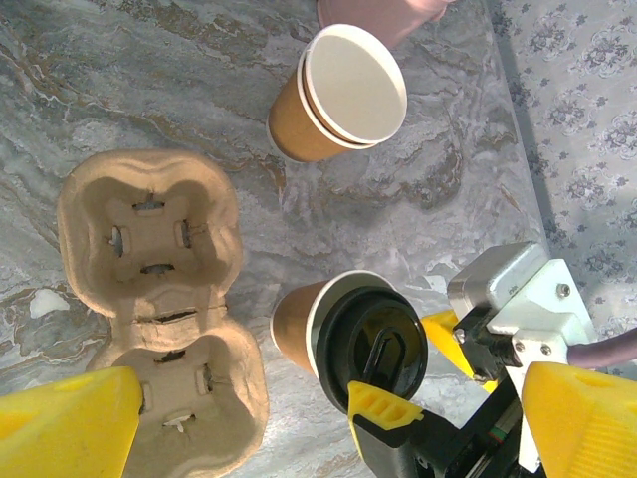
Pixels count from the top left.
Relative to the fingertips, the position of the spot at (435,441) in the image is lower.
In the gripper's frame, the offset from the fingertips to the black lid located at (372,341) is 2.9 cm to the right, 9.7 cm down and 13.2 cm forward.
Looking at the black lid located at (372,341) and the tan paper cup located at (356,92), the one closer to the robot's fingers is the black lid.
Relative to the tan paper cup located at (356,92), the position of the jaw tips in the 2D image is lower.
